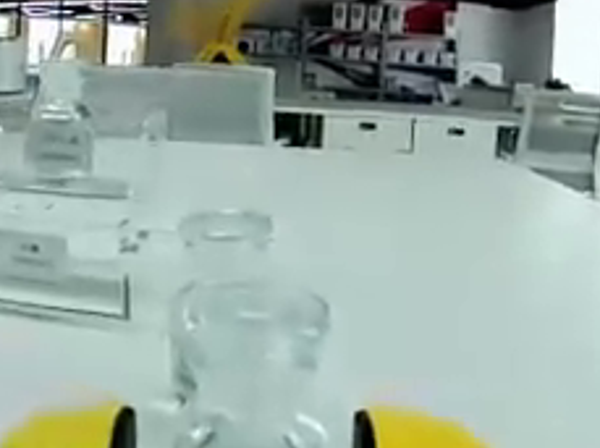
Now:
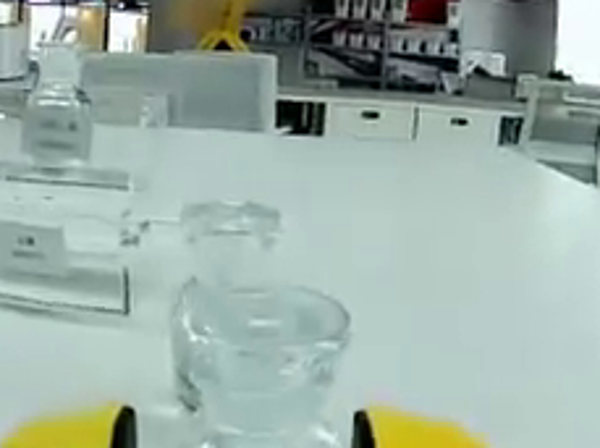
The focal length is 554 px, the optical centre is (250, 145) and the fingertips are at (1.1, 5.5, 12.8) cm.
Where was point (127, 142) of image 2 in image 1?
[127, 154]
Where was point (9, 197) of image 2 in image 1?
[10, 207]
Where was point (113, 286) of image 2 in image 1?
[114, 292]
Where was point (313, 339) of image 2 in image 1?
[297, 327]
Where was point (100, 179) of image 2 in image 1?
[101, 189]
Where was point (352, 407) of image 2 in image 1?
[352, 405]
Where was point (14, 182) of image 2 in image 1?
[16, 192]
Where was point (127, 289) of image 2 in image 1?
[127, 295]
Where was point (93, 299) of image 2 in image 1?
[94, 305]
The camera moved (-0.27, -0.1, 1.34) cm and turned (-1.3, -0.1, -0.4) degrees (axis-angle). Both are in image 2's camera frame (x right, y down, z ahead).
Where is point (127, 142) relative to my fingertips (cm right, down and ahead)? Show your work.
In image 1: (127, 154)
Lens distortion: small
Without the rotation = (127, 154) rotated by (1.3, 0.1, 0.4) degrees = (128, 141)
Parallax in x = 128 − 127 = 1 px, too small to triangulate
Estimated depth ≈ 34.4 cm
Right of the camera ≈ -7.8 cm
Down from the camera ≈ -0.2 cm
From the fingertips = (right, down, depth) − fingertips = (-7.8, -0.2, 34.4) − (1.1, 5.5, 12.8) = (-8.9, -5.7, 21.6) cm
If I closed now, would that point be between the fingertips? no
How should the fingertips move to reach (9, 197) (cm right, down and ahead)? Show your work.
In image 1: (10, 207)
Lens distortion: too large to triangulate
Estimated depth ≈ 31.5 cm
Right of the camera ≈ -14.8 cm
Down from the camera ≈ 3.2 cm
From the fingertips = (right, down, depth) − fingertips = (-14.8, 3.2, 31.5) − (1.1, 5.5, 12.8) = (-15.9, -2.3, 18.7) cm
If I closed now, would that point be between the fingertips? no
